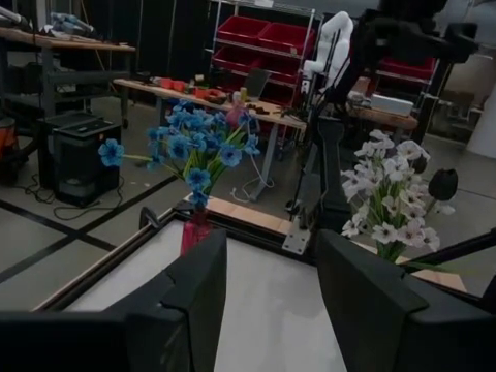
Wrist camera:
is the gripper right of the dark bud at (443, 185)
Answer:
No.
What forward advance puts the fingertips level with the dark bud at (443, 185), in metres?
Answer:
0.342
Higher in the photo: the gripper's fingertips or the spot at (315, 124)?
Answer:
The spot at (315, 124).
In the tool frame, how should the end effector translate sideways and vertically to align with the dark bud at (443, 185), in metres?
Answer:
right 0.265, down 0.098
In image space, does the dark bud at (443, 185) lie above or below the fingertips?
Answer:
Above.
